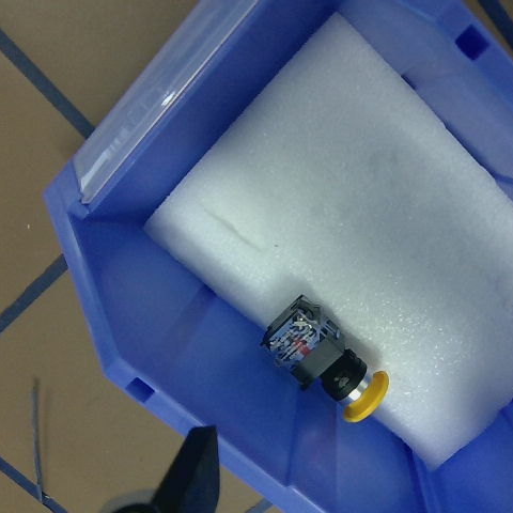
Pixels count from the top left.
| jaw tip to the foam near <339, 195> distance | 168 millimeters. |
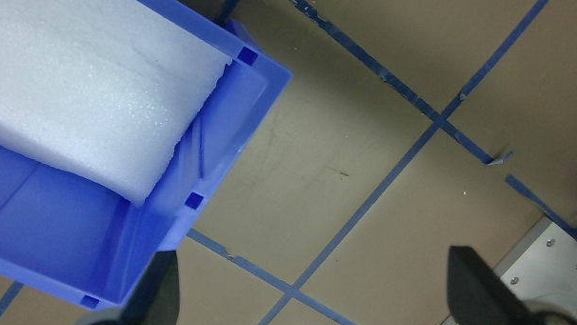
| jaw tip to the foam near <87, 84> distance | 260 millimeters. |
